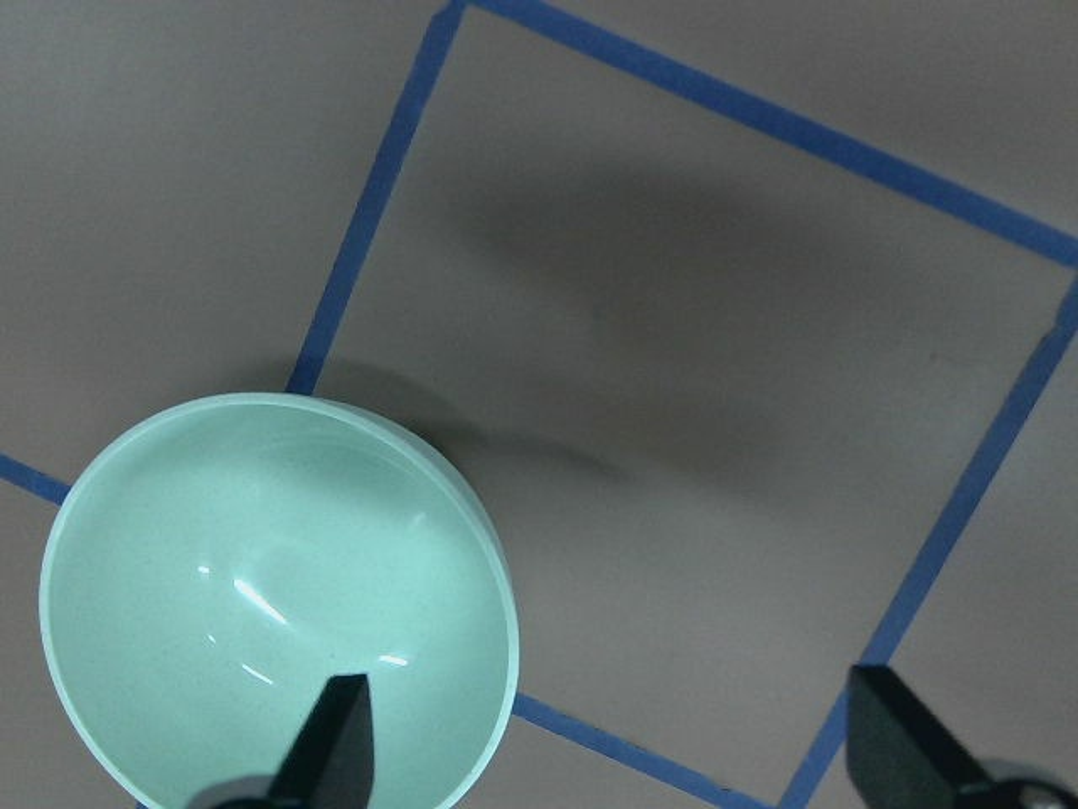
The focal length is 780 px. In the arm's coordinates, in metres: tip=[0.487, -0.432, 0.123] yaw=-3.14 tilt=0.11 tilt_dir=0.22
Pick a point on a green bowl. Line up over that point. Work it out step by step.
Green bowl: pixel (256, 546)
Going straight down, the gripper lands at: (616, 518)
Error right in the picture ≈ -0.131 m
Error up in the picture ≈ -0.008 m
Picture right, in the arm's axes = (cos(yaw), sin(yaw)) = (cos(-3.14), sin(-3.14)) = (-1.000, -0.002)
Picture up, in the arm's axes = (-sin(yaw), cos(yaw)) = (0.002, -1.000)
Move = error right × picture right + error up × picture up = -0.131 × (-1.000, -0.002) + (-0.008) × (0.002, -1.000) = (0.131, 0.008) m
Goal = tip + move = (0.487, -0.432) + (0.131, 0.008) = (0.618, -0.424) m
Distance to move = √(0.131² + 0.008²) = 0.131 m
Lined up to begin with (within 0.02 m)? 0.131 ≥ 0.02, so no
